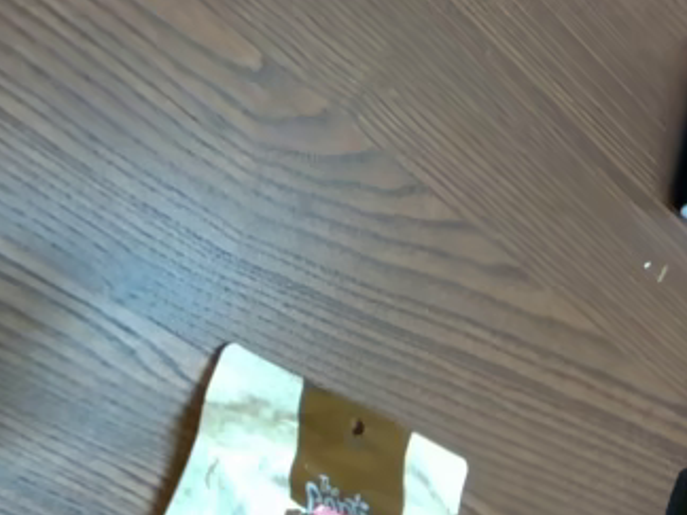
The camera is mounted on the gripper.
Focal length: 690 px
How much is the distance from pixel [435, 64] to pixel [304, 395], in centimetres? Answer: Around 17.3 centimetres.
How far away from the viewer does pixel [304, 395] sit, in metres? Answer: The depth is 0.306 metres.
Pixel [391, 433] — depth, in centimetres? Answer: The depth is 33.1 centimetres.
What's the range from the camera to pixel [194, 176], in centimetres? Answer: Looks like 27.9 centimetres.
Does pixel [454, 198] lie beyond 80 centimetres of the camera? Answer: No.
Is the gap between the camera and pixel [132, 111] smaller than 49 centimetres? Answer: Yes.
